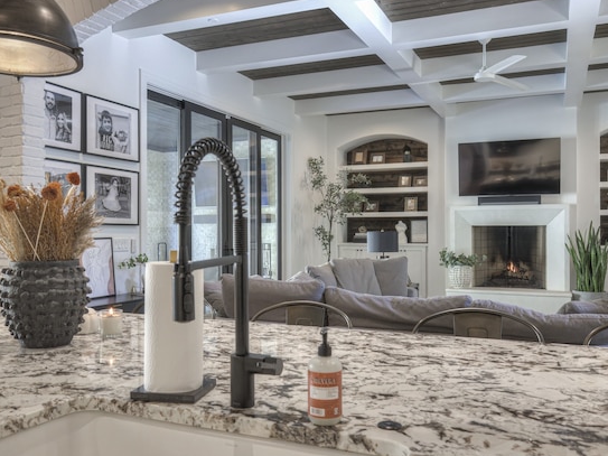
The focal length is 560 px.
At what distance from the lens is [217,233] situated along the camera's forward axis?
611cm

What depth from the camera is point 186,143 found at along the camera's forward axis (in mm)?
5553

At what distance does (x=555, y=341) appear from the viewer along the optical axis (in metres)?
2.68

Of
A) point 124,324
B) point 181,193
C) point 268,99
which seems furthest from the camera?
point 268,99

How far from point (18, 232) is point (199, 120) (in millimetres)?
4607

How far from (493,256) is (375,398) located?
7341mm

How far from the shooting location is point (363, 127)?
8.45 metres

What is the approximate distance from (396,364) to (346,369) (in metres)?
0.13

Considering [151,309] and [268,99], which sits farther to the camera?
[268,99]

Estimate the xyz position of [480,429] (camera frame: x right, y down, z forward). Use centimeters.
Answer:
(28, 32, 89)

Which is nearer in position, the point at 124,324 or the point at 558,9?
the point at 124,324

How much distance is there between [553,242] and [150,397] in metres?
7.19

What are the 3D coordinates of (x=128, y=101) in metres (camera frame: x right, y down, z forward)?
(-1.47, -1.06, 4.67)

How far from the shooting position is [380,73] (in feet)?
20.3

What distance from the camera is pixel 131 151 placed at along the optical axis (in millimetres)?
4663

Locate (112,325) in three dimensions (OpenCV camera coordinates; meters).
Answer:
(-0.56, 0.28, 1.62)

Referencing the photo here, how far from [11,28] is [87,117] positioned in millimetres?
2957

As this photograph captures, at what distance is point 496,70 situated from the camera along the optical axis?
16.9 feet

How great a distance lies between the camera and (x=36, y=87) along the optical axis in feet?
12.1

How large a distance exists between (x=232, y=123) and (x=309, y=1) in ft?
8.63

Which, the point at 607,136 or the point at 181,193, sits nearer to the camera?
the point at 181,193

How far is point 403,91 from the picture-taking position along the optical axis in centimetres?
720

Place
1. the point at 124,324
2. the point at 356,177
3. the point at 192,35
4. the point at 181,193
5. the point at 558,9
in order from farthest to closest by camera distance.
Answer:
the point at 356,177 > the point at 192,35 > the point at 558,9 > the point at 124,324 > the point at 181,193
